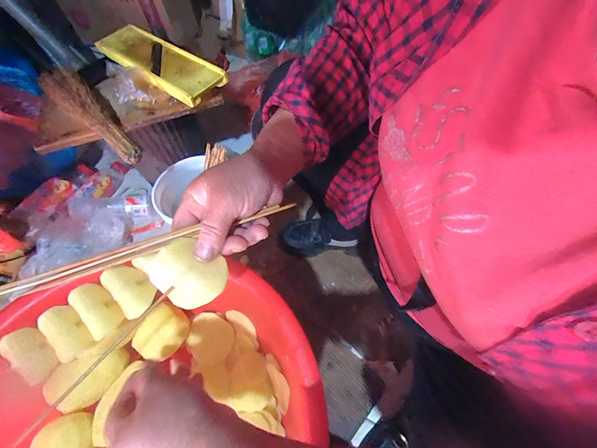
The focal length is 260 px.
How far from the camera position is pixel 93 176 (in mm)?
793

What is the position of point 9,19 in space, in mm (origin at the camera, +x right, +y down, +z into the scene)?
(-802, -569, 735)

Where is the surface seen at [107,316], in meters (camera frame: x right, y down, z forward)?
(-0.202, 0.098, 0.280)

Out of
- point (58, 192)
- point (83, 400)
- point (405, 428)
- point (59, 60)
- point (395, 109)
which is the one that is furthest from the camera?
point (59, 60)

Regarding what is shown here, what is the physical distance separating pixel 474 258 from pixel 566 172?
57mm

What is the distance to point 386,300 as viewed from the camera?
0.621 metres

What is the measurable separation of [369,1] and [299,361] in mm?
355

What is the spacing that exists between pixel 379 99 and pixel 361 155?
0.139 metres

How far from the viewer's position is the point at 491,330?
149 millimetres

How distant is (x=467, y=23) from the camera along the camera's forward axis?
14.8cm

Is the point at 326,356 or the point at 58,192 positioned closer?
the point at 326,356

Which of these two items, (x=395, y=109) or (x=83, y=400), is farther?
(x=83, y=400)

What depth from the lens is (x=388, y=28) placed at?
0.807 ft

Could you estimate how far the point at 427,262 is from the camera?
18.6 centimetres

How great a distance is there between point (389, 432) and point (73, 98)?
0.844 meters

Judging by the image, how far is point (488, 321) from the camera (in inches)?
5.82

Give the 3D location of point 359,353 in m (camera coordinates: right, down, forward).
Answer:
(0.133, 0.281, 0.575)

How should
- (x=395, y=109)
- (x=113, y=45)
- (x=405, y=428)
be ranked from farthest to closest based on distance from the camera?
1. (x=113, y=45)
2. (x=405, y=428)
3. (x=395, y=109)

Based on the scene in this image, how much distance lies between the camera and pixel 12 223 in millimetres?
700

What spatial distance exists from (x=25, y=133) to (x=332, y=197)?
2.347ft

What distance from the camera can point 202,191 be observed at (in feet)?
0.798

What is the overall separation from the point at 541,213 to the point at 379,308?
0.531 m

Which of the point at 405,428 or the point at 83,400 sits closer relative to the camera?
the point at 83,400
